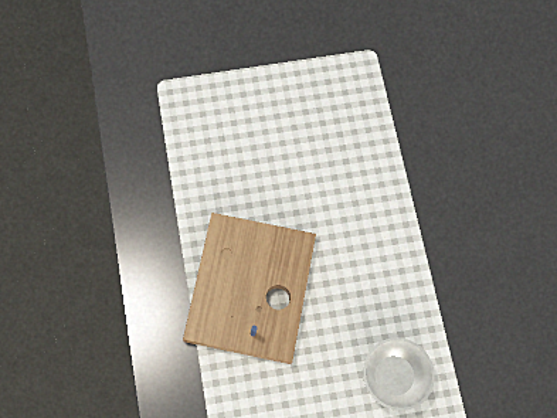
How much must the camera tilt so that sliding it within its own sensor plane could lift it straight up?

73 degrees

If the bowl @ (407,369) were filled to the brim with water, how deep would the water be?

3.0 centimetres

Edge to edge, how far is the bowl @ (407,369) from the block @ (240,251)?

9.9 centimetres

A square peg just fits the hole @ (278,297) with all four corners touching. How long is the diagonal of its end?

3.6 centimetres

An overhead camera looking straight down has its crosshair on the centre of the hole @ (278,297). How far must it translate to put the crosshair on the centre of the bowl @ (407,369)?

20.0 centimetres

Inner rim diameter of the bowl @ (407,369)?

9.3 centimetres

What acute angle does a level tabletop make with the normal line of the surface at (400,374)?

90 degrees

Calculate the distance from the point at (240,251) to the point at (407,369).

29.5 centimetres

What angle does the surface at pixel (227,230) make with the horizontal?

0 degrees

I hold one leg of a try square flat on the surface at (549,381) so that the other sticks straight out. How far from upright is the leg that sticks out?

0 degrees

